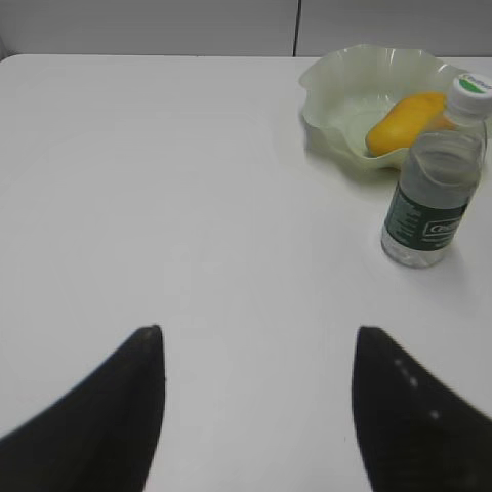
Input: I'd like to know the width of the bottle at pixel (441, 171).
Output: roughly 0.056 metres
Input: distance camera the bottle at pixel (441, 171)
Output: roughly 0.375 metres
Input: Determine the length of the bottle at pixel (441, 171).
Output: roughly 0.168 metres
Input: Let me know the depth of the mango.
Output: roughly 0.512 metres
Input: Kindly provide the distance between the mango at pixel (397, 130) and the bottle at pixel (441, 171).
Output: roughly 0.148 metres
